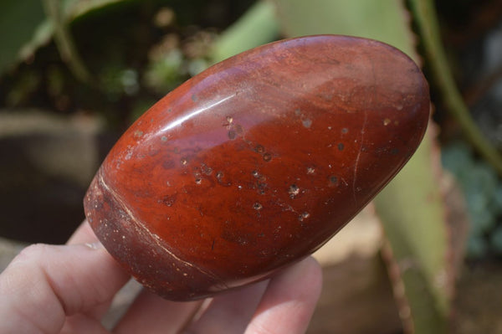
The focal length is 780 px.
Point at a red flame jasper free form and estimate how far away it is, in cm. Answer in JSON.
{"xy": [255, 163], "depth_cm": 23.5}
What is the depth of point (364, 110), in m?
0.233
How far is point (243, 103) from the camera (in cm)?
23.5
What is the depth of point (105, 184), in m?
0.247
